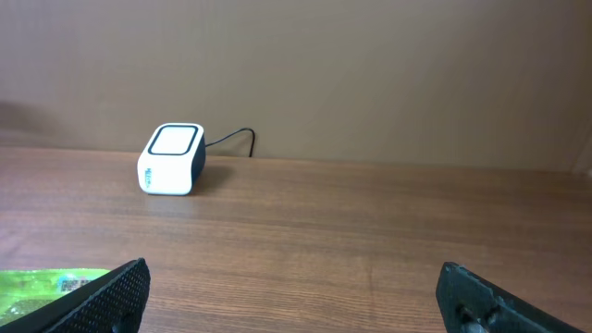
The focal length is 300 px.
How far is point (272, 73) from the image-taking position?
56.7 cm

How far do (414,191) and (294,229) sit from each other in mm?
235

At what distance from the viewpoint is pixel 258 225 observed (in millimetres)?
425

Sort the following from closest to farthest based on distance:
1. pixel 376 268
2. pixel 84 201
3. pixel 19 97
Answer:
pixel 376 268, pixel 84 201, pixel 19 97

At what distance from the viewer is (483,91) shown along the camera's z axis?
1.810 ft

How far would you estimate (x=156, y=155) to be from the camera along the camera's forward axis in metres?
0.482

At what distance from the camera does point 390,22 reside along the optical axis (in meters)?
0.514

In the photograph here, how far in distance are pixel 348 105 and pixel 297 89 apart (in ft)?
0.340

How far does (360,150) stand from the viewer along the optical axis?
620 mm

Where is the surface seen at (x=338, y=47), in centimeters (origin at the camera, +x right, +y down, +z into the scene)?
(8.0, -21.1, 53.7)

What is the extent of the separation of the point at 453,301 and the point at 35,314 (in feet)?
0.335

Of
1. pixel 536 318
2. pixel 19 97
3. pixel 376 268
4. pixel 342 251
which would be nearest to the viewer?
pixel 536 318

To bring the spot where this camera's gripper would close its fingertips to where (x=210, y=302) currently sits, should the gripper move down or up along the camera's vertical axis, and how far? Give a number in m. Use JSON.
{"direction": "down", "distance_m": 0.105}

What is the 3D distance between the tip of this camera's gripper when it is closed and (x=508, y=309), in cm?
5.6

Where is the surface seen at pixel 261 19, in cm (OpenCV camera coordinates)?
(-5.6, -25.7, 52.7)

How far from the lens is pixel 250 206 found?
1.531ft

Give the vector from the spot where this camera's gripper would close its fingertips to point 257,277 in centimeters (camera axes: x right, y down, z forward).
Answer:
(-4.0, 9.1, 24.0)

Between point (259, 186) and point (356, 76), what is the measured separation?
270mm

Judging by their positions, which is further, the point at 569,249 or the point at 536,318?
the point at 569,249

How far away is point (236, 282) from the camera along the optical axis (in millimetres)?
329

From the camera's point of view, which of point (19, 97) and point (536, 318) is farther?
point (19, 97)

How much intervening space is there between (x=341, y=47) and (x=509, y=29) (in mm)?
283

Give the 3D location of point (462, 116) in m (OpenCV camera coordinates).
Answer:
(0.325, -0.095, 0.574)

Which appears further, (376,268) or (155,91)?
(155,91)

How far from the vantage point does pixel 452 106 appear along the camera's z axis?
1.865 ft

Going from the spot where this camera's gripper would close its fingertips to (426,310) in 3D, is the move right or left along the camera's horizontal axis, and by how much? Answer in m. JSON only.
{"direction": "right", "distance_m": 0.135}

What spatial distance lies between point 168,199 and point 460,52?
55.9 cm
